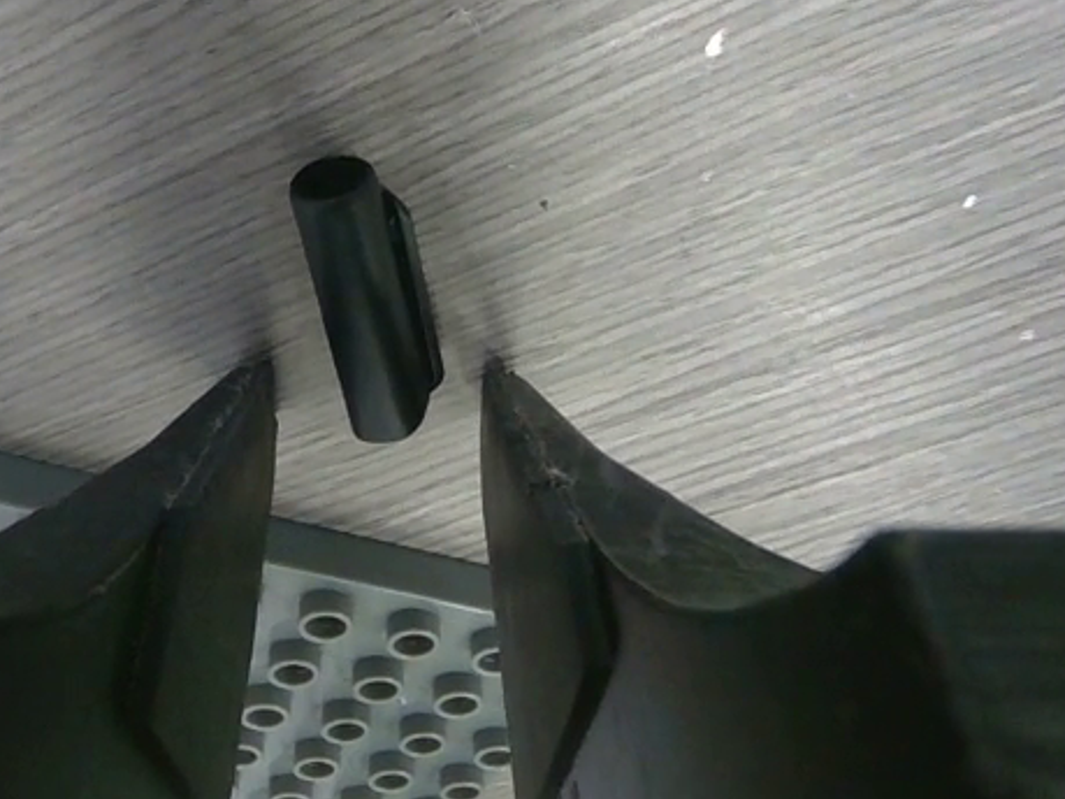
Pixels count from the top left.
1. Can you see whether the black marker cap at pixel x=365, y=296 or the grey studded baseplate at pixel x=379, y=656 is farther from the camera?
The grey studded baseplate.
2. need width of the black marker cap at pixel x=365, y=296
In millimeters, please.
14 mm, roughly.
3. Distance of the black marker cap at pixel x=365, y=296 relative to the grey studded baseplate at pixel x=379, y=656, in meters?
~0.086 m
